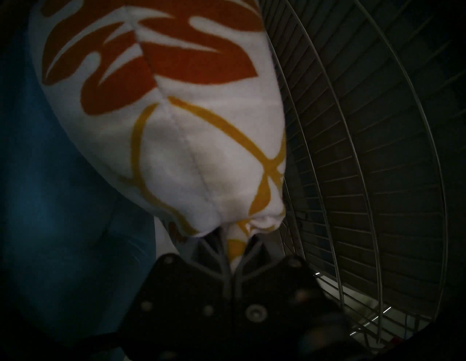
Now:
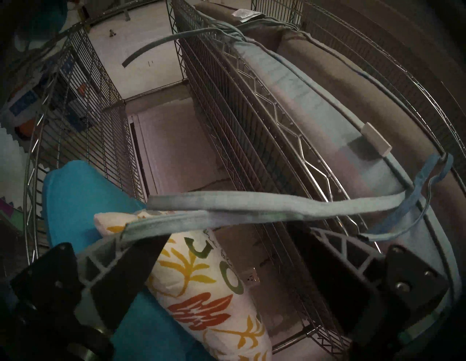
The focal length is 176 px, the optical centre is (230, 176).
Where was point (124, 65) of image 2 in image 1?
out of view
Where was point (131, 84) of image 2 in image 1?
out of view
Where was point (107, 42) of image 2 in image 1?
out of view
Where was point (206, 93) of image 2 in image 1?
out of view
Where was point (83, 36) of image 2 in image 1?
out of view
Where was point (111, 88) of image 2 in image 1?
out of view
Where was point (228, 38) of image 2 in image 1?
out of view
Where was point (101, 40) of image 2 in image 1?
out of view
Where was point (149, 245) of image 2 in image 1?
on the gripper
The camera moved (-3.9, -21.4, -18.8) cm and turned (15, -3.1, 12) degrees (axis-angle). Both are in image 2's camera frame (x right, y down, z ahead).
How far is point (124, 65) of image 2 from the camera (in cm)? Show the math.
In image 1: out of view, so can't triangulate
Depth by eye: about 32.0 cm
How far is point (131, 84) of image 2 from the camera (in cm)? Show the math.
In image 1: out of view, so can't triangulate
Depth by eye: about 101.6 cm
